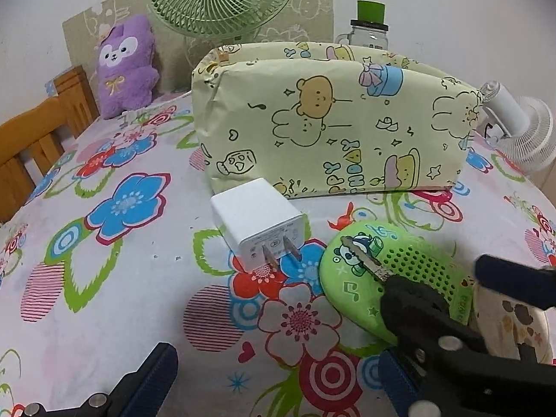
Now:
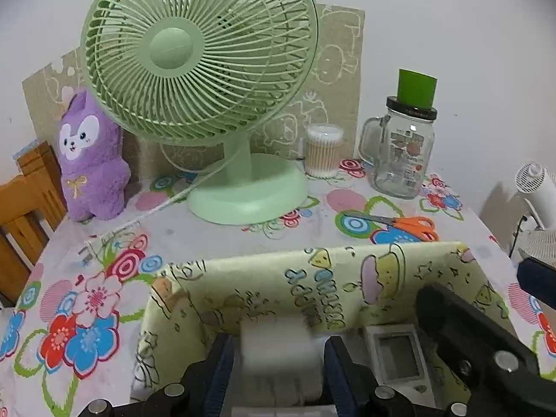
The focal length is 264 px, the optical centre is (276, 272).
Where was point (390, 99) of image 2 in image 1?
[352, 20]
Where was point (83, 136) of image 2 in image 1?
[123, 49]
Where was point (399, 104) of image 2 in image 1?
[360, 21]
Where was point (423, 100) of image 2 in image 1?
[377, 18]
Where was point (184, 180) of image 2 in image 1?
hidden
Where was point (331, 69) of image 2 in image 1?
[310, 9]
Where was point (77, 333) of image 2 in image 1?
[116, 152]
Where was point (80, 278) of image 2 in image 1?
[118, 133]
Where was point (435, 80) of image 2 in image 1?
[383, 5]
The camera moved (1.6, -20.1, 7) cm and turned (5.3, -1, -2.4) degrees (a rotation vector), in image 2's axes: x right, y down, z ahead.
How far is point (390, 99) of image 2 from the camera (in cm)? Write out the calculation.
In image 1: (352, 20)
Lens distortion: too large to triangulate
Estimated depth ≈ 26.6 cm
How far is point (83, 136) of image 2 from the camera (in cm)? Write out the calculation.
In image 1: (123, 49)
Lens distortion: too large to triangulate
Estimated depth ≈ 26.4 cm
